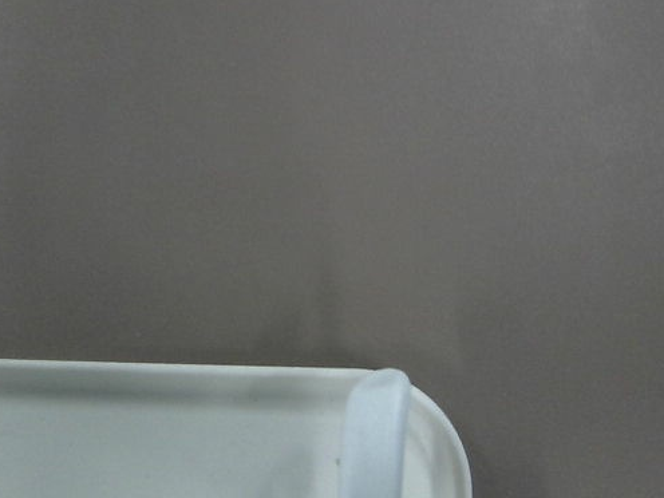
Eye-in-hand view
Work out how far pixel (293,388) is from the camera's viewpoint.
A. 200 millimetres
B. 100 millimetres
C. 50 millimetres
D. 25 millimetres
A. 200 millimetres
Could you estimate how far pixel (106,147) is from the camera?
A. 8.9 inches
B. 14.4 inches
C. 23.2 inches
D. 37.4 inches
A. 8.9 inches
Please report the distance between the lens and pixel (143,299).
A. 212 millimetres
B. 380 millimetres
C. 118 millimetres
A. 212 millimetres
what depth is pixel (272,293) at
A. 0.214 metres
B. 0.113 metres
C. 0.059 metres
A. 0.214 metres
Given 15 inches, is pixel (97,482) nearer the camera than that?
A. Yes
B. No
A. Yes
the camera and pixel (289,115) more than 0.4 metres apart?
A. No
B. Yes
A. No
